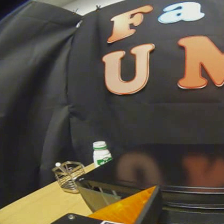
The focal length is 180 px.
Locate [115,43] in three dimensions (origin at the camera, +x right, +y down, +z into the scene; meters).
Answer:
(-0.019, -0.389, 0.834)

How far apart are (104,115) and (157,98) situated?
303 mm

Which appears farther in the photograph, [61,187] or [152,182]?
[61,187]

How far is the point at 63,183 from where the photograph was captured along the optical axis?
0.545m

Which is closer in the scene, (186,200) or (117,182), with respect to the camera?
(186,200)

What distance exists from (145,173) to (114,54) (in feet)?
2.414

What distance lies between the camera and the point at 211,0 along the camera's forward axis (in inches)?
21.05

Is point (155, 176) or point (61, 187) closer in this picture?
point (155, 176)

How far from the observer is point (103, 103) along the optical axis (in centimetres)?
88.3

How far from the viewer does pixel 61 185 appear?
0.545 metres

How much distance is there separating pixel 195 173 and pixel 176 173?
0.025m

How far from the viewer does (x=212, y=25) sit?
54.3 centimetres

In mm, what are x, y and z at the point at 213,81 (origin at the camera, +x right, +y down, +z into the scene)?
(360, -139, 557)

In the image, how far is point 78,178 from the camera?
236 mm

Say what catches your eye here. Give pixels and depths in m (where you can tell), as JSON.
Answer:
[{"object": "toaster oven", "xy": [210, 174], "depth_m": 0.175}, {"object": "wire basket", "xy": [69, 176]}, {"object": "small white bottle", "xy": [101, 152], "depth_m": 0.446}]

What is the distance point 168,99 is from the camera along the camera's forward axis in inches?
26.45

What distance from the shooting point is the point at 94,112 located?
917mm

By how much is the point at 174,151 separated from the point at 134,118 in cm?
47.9
